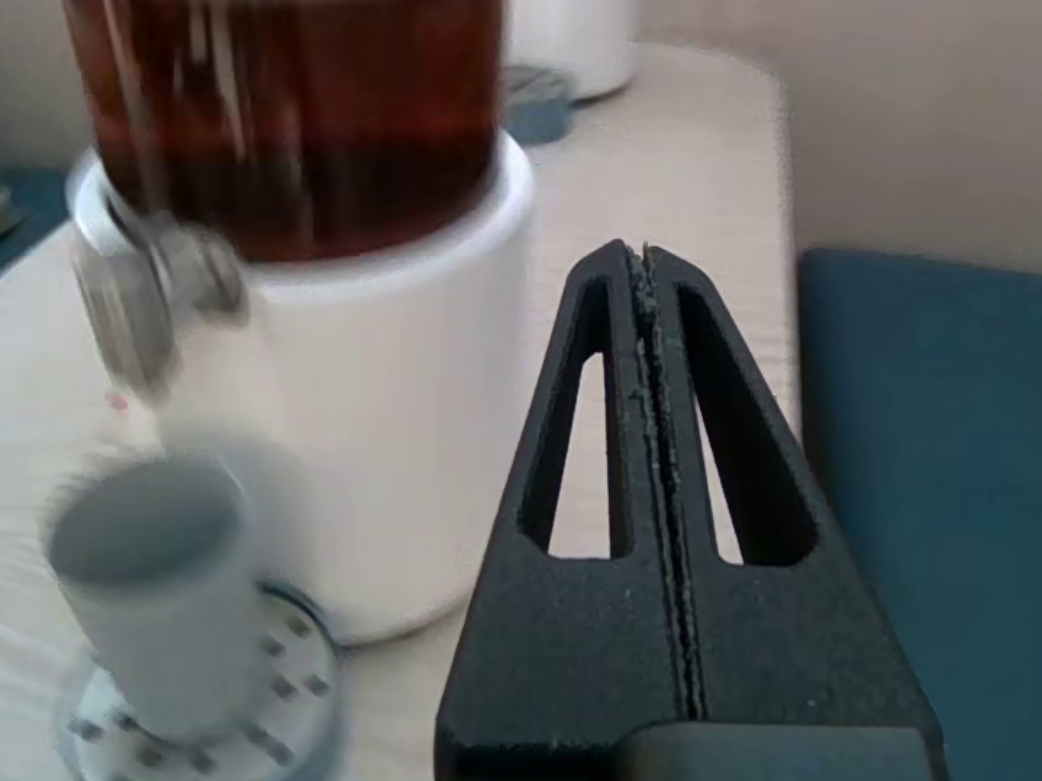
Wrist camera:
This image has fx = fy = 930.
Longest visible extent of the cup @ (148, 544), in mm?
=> 121 mm.
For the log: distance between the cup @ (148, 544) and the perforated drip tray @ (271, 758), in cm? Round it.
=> 11 cm.
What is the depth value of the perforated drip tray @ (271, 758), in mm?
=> 396 mm.
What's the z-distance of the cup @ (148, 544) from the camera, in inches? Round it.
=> 16 in.
